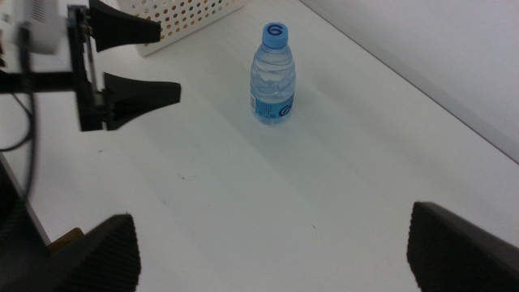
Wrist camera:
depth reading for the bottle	19.1 inches
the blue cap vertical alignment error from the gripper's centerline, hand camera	Up 1.6 inches
